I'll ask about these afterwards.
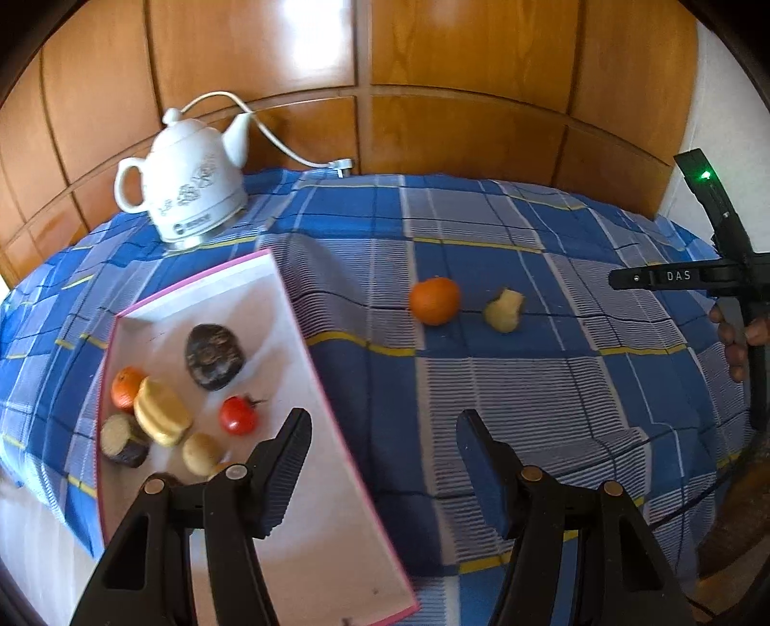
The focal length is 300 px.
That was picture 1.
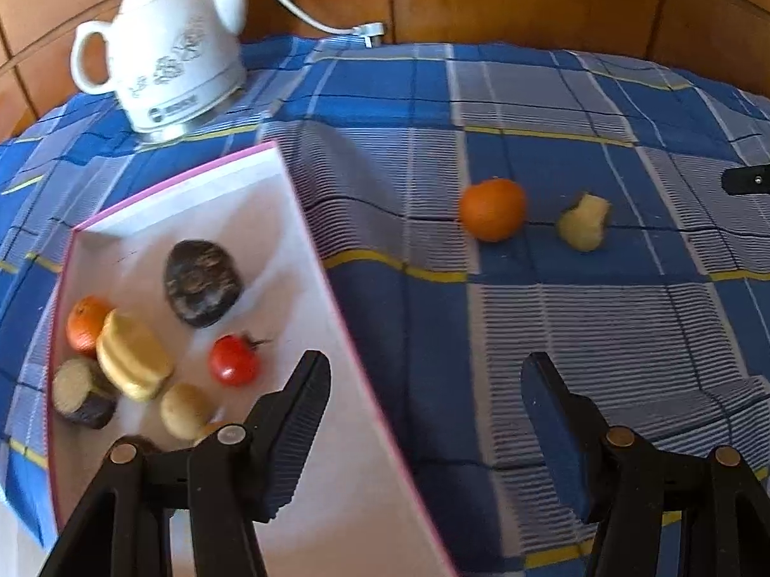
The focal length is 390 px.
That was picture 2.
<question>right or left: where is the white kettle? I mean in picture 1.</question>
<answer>left</answer>
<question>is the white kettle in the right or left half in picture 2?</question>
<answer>left</answer>
